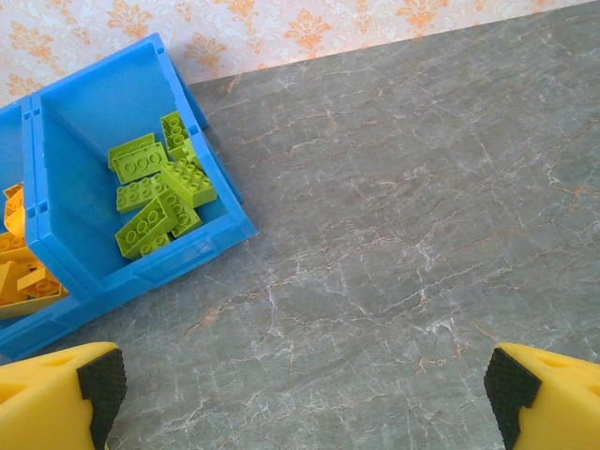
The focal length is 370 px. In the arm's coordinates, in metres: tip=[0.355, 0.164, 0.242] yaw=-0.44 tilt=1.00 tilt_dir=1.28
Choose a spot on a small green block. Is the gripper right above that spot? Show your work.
Small green block: at (144, 161)
Where the gripper would land: (371, 409)
Gap right in the picture ≈ -0.244 m
Gap up in the picture ≈ 0.267 m
Picture right, in the arm's axes = (cos(yaw), sin(yaw)) = (cos(-0.44), sin(-0.44)) = (0.905, -0.426)
Picture up, in the arm's axes = (-sin(yaw), cos(yaw)) = (0.426, 0.905)
Move = gap right × picture right + gap up × picture up = -0.244 × (0.905, -0.426) + 0.267 × (0.426, 0.905) = (-0.107, 0.346) m
Target = tip + move = (0.355, 0.164) + (-0.107, 0.346) = (0.248, 0.510) m
Distance to move = √((-0.107)² + 0.346²) = 0.362 m
Lined up (within 0.02 m)? 0.362 ≥ 0.02, so no
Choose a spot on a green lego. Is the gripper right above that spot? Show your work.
Green lego: at (182, 175)
Where the gripper would land: (371, 409)
Gap right in the picture ≈ -0.181 m
Gap up in the picture ≈ 0.229 m
Picture right, in the arm's axes = (cos(yaw), sin(yaw)) = (cos(-0.44), sin(-0.44)) = (0.905, -0.426)
Picture up, in the arm's axes = (-sin(yaw), cos(yaw)) = (0.426, 0.905)
Move = gap right × picture right + gap up × picture up = -0.181 × (0.905, -0.426) + 0.229 × (0.426, 0.905) = (-0.066, 0.284) m
Target = tip + move = (0.355, 0.164) + (-0.066, 0.284) = (0.289, 0.448) m
Distance to move = √((-0.066)² + 0.284²) = 0.292 m
Lined up (within 0.02 m)? 0.292 ≥ 0.02, so no
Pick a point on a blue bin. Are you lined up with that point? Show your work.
Blue bin: at (113, 102)
Where the gripper would land: (371, 409)
Gap right in the picture ≈ -0.263 m
Gap up in the picture ≈ 0.318 m
Picture right, in the arm's axes = (cos(yaw), sin(yaw)) = (cos(-0.44), sin(-0.44)) = (0.905, -0.426)
Picture up, in the arm's axes = (-sin(yaw), cos(yaw)) = (0.426, 0.905)
Move = gap right × picture right + gap up × picture up = -0.263 × (0.905, -0.426) + 0.318 × (0.426, 0.905) = (-0.103, 0.400) m
Target = tip + move = (0.355, 0.164) + (-0.103, 0.400) = (0.252, 0.564) m
Distance to move = √((-0.103)² + 0.400²) = 0.413 m
Lined up (within 0.02 m)? 0.413 ≥ 0.02, so no
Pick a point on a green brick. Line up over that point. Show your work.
Green brick: at (188, 219)
Where the gripper would land: (371, 409)
Gap right in the picture ≈ -0.174 m
Gap up in the picture ≈ 0.181 m
Picture right, in the arm's axes = (cos(yaw), sin(yaw)) = (cos(-0.44), sin(-0.44)) = (0.905, -0.426)
Picture up, in the arm's axes = (-sin(yaw), cos(yaw)) = (0.426, 0.905)
Move = gap right × picture right + gap up × picture up = -0.174 × (0.905, -0.426) + 0.181 × (0.426, 0.905) = (-0.080, 0.238) m
Target = tip + move = (0.355, 0.164) + (-0.080, 0.238) = (0.275, 0.402) m
Distance to move = √((-0.080)² + 0.238²) = 0.251 m
Lined up already (within 0.02 m)? 0.251 ≥ 0.02, so no
